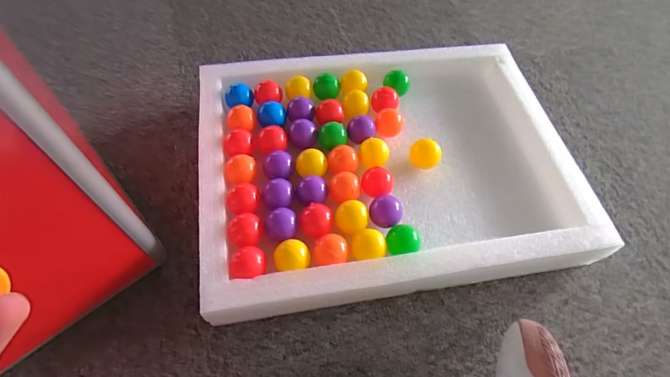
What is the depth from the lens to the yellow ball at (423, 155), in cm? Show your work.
Edge pixels: (409, 153), (442, 153)
Physical size across the view ≈ 4.0 cm
Apparent size = 442 − 409 = 33 px
Focal length ≈ 380 px
Distance = focal length × physical size / apparent size = 380 × 4.0 / 33 = 46.1 cm
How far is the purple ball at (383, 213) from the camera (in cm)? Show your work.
Edge pixels: (368, 211), (403, 211)
Physical size across the view ≈ 3.8 cm
Apparent size = 403 − 368 = 35 px
Distance = focal length × physical size / apparent size = 380 × 3.8 / 35 = 41.3 cm
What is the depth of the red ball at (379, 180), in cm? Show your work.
Edge pixels: (360, 182), (394, 182)
Physical size across the view ≈ 3.9 cm
Apparent size = 394 − 360 = 34 px
Distance = focal length × physical size / apparent size = 380 × 3.9 / 34 = 43.6 cm
